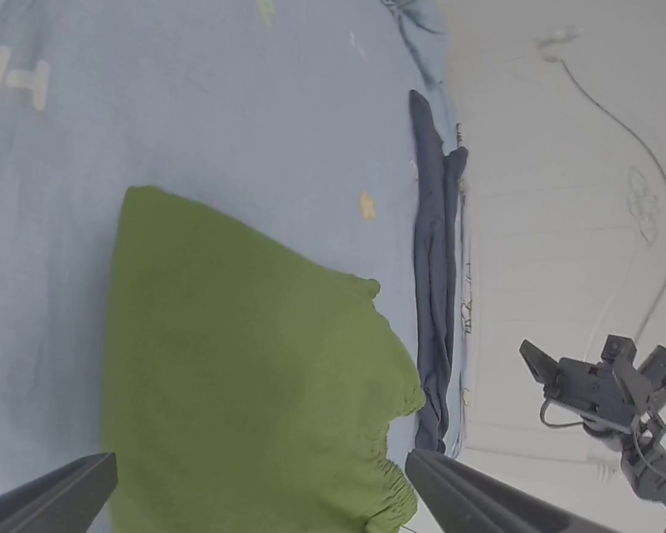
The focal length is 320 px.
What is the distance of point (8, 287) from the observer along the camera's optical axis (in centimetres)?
8.0

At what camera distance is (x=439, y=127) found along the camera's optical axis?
851 millimetres

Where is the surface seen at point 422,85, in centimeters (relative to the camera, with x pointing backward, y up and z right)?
(-74.8, 45.1, 23.6)

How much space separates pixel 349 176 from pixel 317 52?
0.141m

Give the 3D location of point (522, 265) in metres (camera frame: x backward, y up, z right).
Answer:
(-0.867, 0.015, 0.547)

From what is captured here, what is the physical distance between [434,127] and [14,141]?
692 millimetres

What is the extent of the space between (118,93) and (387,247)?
1.105 feet

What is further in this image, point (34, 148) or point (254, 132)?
point (254, 132)

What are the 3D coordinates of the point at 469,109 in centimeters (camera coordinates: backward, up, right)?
(-109.2, 57.1, 51.3)

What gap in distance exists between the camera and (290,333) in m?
0.158

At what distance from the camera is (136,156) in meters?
0.136

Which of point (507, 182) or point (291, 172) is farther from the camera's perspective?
point (507, 182)

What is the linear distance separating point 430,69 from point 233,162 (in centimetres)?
77.8

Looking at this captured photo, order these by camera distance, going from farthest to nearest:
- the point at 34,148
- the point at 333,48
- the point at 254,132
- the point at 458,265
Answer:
the point at 458,265
the point at 333,48
the point at 254,132
the point at 34,148

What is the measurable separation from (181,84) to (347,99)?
0.772 feet

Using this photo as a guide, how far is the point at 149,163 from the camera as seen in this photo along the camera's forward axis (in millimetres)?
142

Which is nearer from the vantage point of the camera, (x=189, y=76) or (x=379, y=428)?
(x=189, y=76)

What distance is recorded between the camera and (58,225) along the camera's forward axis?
10.0cm

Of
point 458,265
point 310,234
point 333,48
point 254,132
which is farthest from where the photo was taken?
point 458,265

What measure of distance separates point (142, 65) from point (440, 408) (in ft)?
2.003

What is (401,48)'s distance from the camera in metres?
0.650

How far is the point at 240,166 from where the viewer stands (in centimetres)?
20.0

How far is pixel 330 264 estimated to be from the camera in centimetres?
28.4
